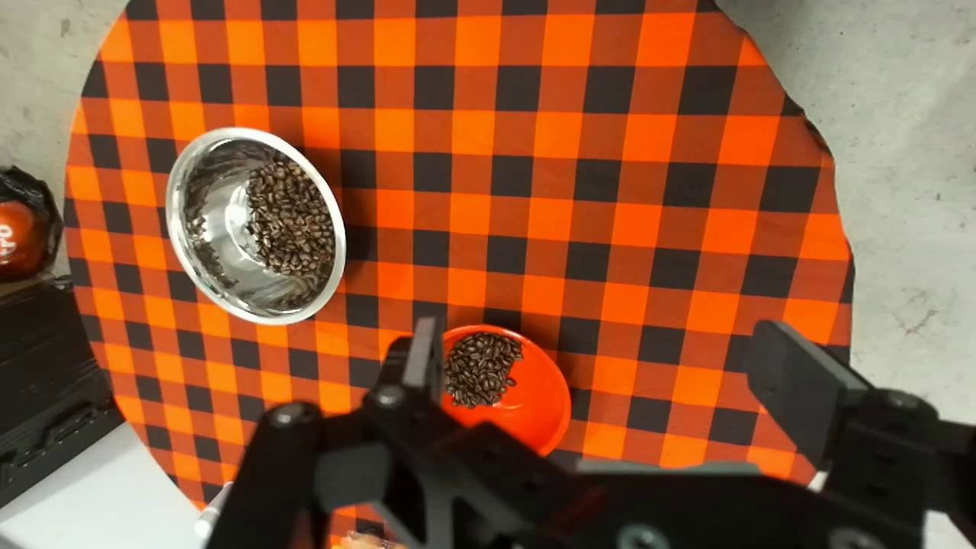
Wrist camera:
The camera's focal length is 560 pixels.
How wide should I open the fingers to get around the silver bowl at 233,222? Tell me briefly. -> Around 19.7 centimeters, I'd say.
